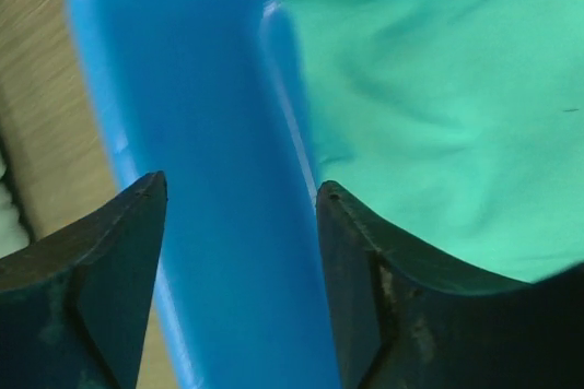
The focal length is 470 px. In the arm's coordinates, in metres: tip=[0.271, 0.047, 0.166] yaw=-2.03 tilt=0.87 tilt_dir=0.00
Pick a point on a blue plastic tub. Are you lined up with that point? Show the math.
Blue plastic tub: at (179, 23)
Spot straight below the gripper: (325, 149)
Gap right in the picture ≈ -0.078 m
Gap up in the picture ≈ 0.061 m
Picture right, in the arm's axes = (cos(yaw), sin(yaw)) = (cos(-2.03), sin(-2.03)) = (-0.443, -0.896)
Picture up, in the arm's axes = (-sin(yaw), cos(yaw)) = (0.896, -0.443)
Move = gap right × picture right + gap up × picture up = -0.078 × (-0.443, -0.896) + 0.061 × (0.896, -0.443) = (0.089, 0.043) m
Target = tip + move = (0.271, 0.047) + (0.089, 0.043) = (0.360, 0.090) m
Distance to move = √(0.089² + 0.043²) = 0.099 m
Lined up (within 0.02 m)? 0.099 ≥ 0.02, so no
